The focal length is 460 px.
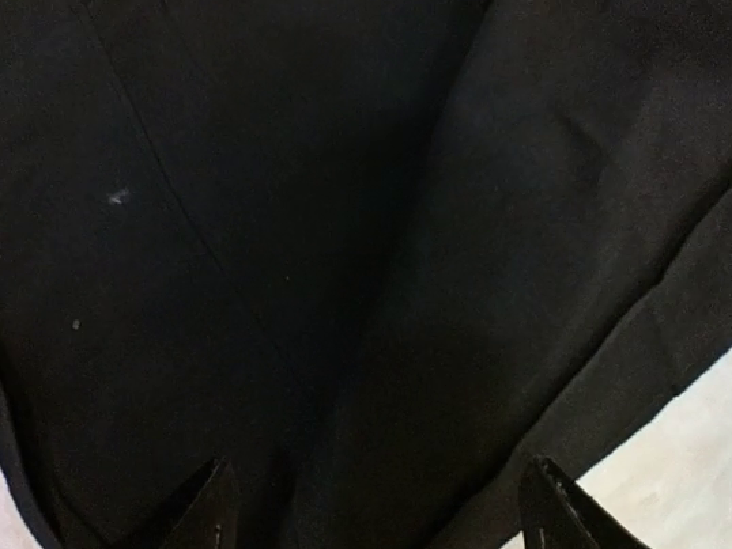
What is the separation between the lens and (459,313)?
0.432 ft

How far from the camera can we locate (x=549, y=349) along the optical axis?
0.418 ft

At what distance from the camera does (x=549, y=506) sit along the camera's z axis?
0.078m

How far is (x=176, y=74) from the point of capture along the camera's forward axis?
0.474 feet

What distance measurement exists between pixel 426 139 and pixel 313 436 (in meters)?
0.095

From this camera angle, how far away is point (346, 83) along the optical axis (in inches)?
5.48

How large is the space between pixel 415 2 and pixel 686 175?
113 millimetres

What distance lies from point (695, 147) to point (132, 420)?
0.213 m

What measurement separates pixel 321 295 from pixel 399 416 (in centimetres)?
4.2

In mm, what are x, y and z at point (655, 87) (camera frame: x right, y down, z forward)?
(105, -66, 135)

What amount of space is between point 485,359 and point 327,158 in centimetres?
7.6

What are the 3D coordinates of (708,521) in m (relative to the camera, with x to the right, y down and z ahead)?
(0.126, 0.095, 0.123)

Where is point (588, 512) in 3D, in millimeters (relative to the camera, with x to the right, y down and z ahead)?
(39, 43, 68)

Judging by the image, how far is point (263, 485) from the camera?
0.418 feet

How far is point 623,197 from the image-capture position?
0.430 ft

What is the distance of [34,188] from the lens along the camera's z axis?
141 mm

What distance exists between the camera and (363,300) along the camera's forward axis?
131 mm

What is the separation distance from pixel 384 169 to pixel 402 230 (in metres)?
0.019
